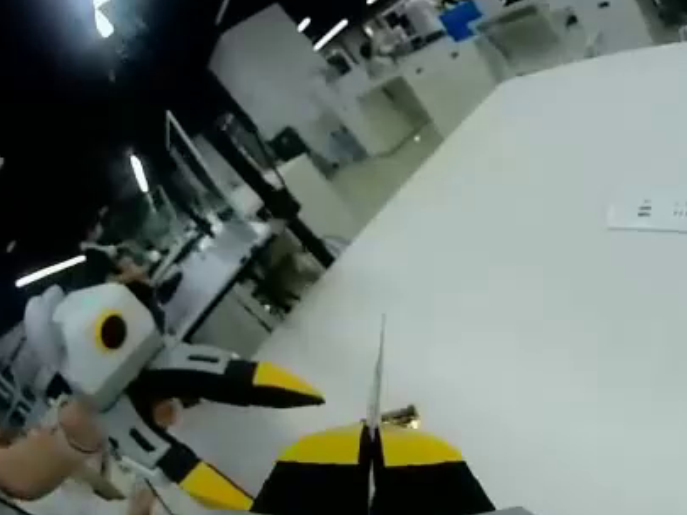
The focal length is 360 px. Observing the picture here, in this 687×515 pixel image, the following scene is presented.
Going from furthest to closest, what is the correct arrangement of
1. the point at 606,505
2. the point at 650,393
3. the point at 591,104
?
the point at 591,104 → the point at 650,393 → the point at 606,505

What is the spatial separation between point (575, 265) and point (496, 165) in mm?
281

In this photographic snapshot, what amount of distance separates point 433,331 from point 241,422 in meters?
0.29

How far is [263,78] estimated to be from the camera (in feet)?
12.95

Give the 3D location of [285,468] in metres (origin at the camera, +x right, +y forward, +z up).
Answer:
(-0.015, 0.075, -0.050)

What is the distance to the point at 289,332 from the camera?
549mm

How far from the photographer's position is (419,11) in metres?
3.60

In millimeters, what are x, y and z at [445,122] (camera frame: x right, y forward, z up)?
(814, 2719, 1112)

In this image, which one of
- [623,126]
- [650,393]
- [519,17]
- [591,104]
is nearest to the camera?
[650,393]

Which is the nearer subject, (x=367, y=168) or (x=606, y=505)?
(x=606, y=505)

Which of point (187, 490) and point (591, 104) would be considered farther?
point (591, 104)

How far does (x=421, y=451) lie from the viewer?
83 millimetres

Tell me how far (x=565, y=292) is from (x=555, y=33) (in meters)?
1.64

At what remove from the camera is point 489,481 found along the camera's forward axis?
0.630ft

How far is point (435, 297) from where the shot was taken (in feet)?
1.26

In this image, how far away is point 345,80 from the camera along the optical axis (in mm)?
3271

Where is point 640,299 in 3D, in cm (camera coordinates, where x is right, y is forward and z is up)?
(22.4, 20.4, -3.0)

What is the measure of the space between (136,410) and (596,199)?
450 mm

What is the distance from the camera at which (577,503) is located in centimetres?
14.0

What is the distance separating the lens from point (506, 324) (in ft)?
0.94

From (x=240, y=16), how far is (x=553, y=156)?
474.1 centimetres

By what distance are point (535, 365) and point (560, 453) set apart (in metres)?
0.08

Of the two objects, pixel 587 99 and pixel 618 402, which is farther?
pixel 587 99
